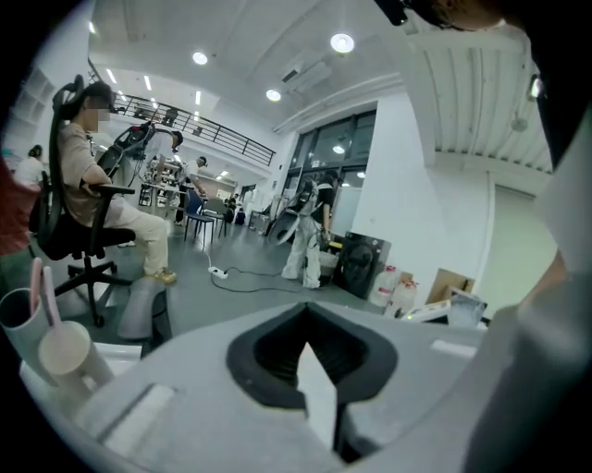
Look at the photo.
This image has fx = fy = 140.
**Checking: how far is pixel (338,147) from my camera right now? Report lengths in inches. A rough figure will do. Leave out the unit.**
151

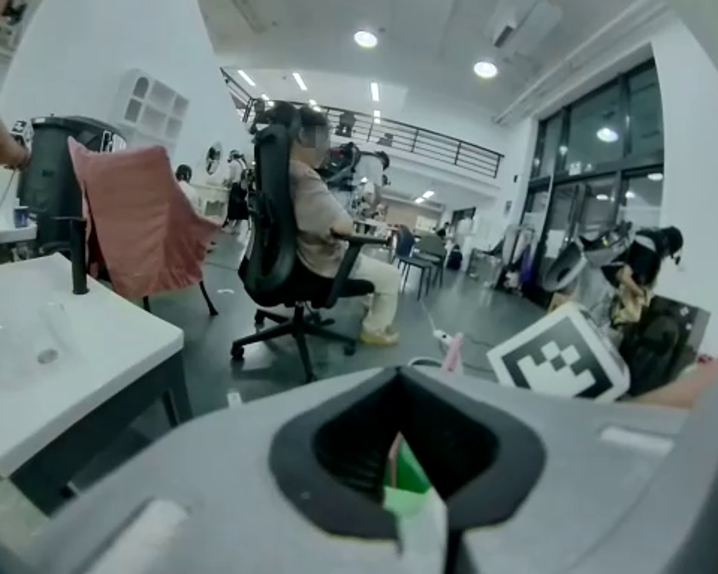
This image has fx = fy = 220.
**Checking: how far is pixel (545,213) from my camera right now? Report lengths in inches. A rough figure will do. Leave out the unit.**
137

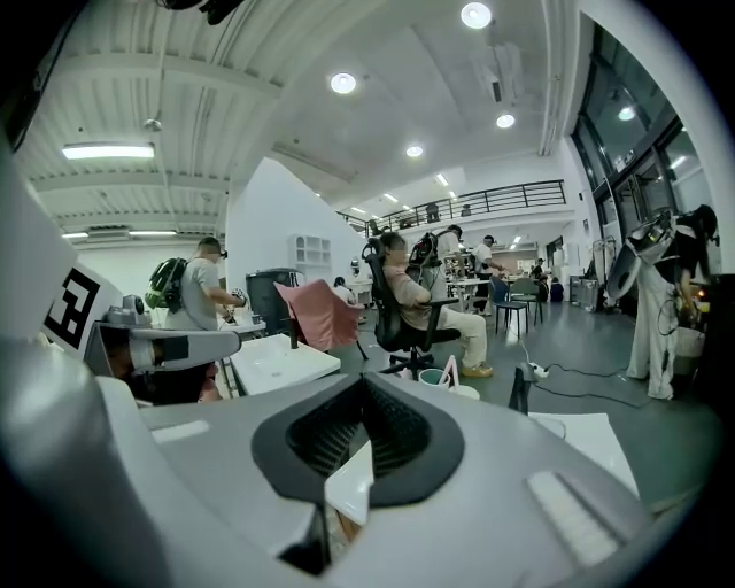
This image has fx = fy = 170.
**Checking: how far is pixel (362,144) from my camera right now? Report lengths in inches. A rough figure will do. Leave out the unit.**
200

